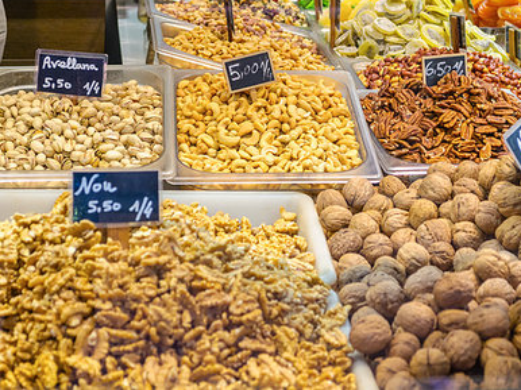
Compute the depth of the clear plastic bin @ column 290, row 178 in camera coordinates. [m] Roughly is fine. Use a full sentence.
The estimated depth of the clear plastic bin @ column 290, row 178 from the camera is 1.3 metres.

